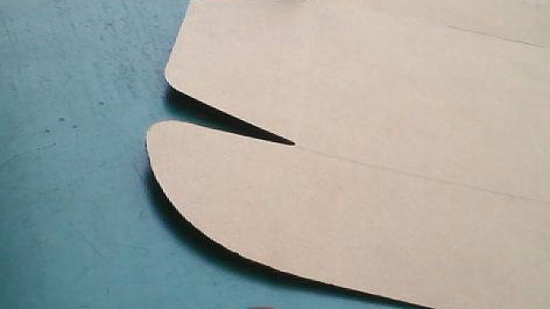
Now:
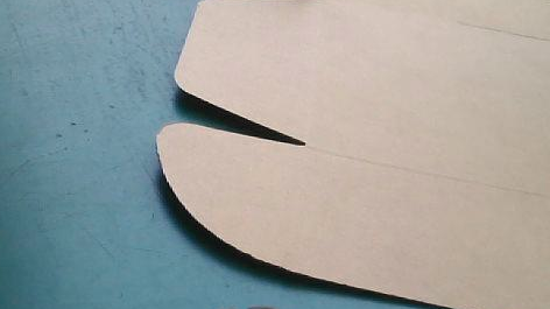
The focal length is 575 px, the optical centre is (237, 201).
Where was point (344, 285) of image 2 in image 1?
[331, 284]
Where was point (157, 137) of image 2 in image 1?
[147, 134]
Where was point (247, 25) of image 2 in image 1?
[239, 24]
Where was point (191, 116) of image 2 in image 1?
[181, 113]
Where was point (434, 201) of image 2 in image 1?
[420, 202]
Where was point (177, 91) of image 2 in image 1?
[167, 89]
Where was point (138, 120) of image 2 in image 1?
[127, 117]
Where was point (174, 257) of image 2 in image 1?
[161, 254]
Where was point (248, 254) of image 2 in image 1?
[237, 254]
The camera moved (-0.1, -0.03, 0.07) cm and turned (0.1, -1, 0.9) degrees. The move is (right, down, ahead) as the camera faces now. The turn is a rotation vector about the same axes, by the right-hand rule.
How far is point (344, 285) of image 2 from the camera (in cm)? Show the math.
Match in image 1: (331, 284)
Lens distortion: small
With the camera's turn undone = (331, 284) rotated by (-0.1, 1, -0.9) degrees = (343, 284)
Parallax in x = 343 - 344 = -1 px, too small to triangulate
Estimated depth: about 32.0 cm
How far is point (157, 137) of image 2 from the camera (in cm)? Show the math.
Match in image 1: (147, 134)
Lens distortion: small
With the camera's turn undone = (147, 134) rotated by (-0.1, 1, -0.9) degrees = (156, 137)
Parallax in x = 156 - 157 = -1 px, too small to triangulate
Estimated depth: about 38.0 cm
